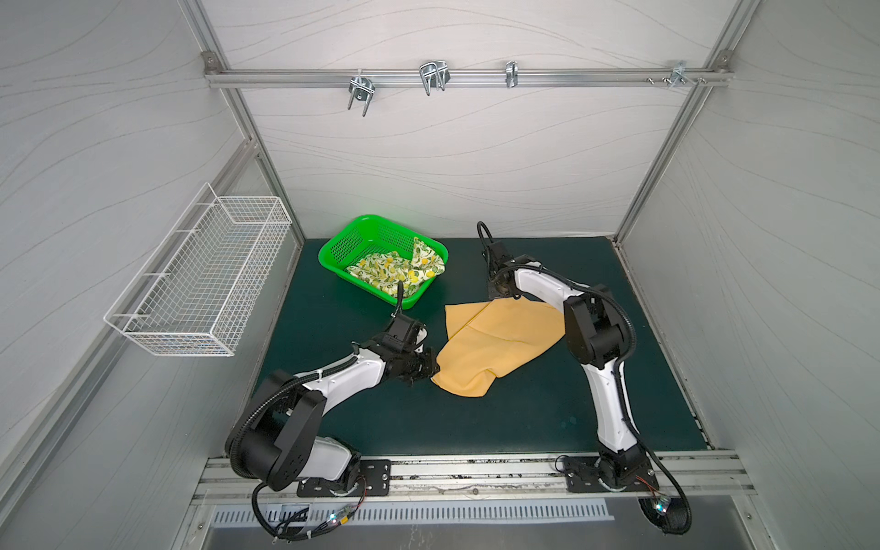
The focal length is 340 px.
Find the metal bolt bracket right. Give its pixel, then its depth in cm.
(679, 73), 78.6 cm
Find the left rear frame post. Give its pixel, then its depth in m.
(247, 123), 0.902 m
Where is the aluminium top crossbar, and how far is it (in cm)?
(642, 77), 81.9 cm
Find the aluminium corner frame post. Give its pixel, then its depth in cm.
(692, 107), 89.0 cm
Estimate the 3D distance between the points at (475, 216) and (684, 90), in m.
0.68
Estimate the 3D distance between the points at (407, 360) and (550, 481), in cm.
42.1
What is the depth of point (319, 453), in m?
0.54
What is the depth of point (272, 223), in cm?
74.2
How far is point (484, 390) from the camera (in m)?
0.87
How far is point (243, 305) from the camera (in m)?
0.63
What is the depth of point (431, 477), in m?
0.77
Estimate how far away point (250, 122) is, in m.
0.91
